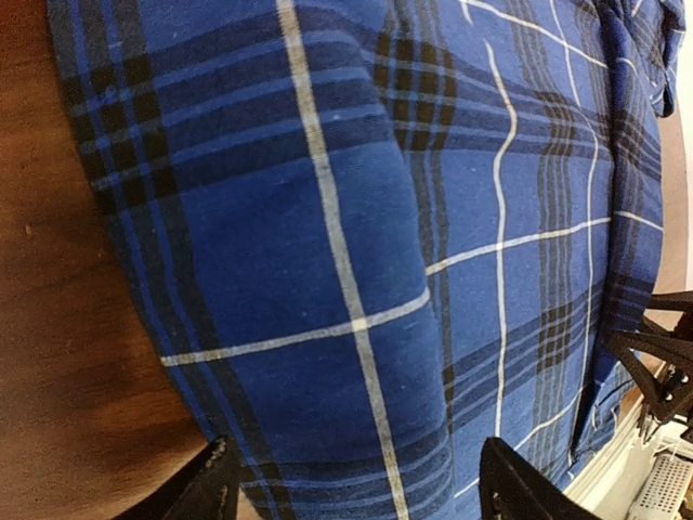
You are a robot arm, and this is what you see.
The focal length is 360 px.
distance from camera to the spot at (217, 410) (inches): 4.0
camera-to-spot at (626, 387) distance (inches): 10.7
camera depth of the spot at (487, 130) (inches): 5.3
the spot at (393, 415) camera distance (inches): 4.2
